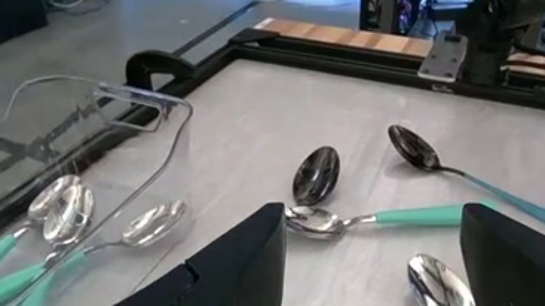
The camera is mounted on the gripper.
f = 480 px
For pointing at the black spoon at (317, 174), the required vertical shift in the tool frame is down.
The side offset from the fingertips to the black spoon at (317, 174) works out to 0.9 in left.
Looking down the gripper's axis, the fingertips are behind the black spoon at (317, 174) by 12.0 in.
